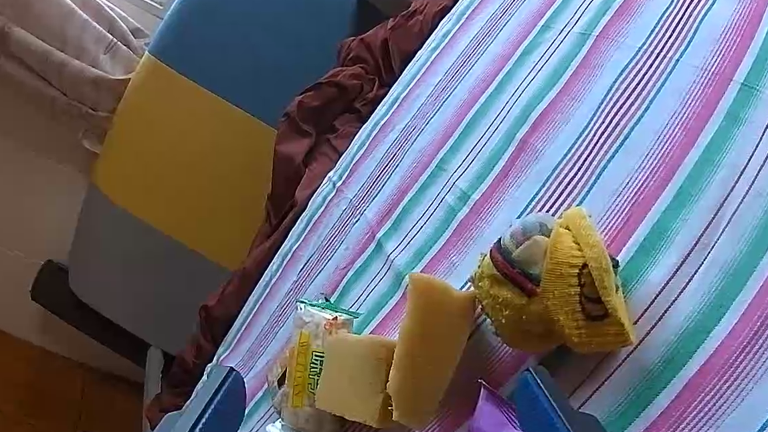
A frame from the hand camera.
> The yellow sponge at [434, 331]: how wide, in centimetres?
3 centimetres
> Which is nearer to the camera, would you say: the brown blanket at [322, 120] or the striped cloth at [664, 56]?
the striped cloth
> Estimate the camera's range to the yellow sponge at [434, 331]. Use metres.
0.18 metres
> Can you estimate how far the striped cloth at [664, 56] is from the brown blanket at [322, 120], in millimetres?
498 millimetres
